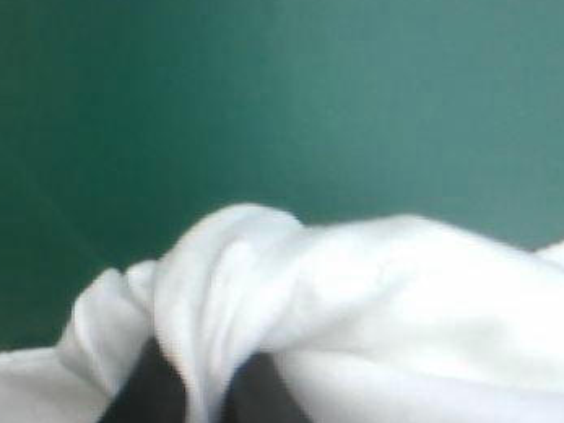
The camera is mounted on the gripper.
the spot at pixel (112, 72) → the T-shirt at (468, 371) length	9.2 centimetres
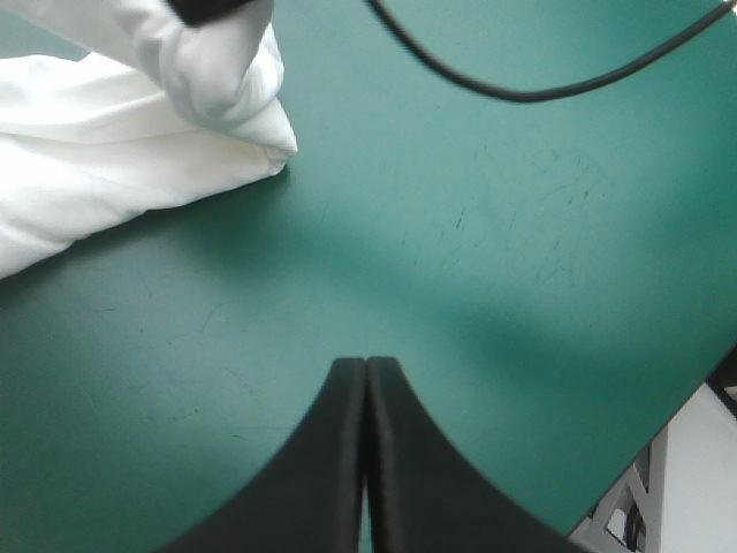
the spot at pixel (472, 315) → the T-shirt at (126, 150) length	29.0 centimetres
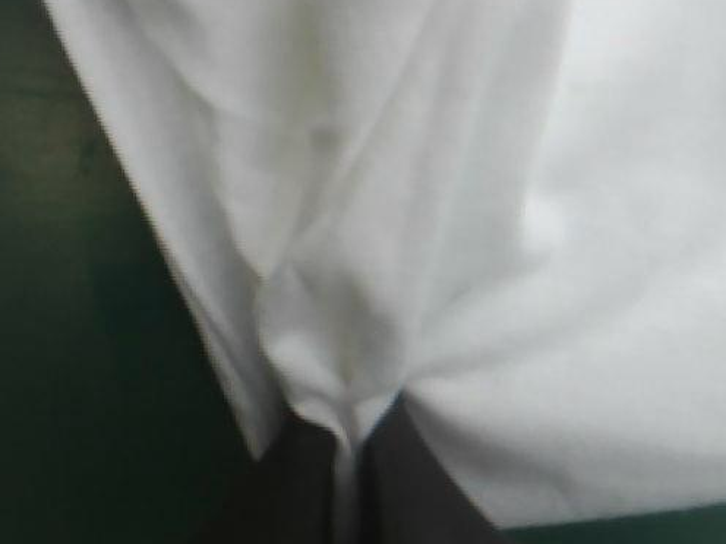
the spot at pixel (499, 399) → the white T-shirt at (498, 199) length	3.2 centimetres
